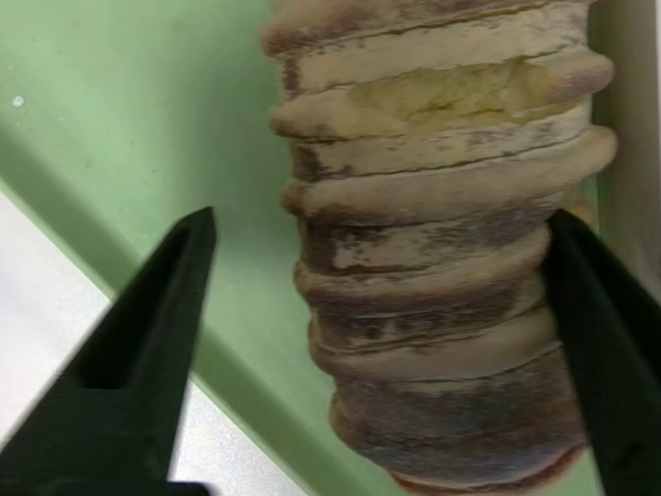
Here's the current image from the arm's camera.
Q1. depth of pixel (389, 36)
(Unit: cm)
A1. 8.9 cm

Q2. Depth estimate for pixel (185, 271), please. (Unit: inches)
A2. 3.9 in

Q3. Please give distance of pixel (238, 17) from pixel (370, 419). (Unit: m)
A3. 0.098 m

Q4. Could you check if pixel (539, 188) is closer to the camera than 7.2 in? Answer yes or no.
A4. Yes

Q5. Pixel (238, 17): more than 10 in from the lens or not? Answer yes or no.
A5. No

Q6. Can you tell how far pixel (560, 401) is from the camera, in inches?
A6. 4.3 in

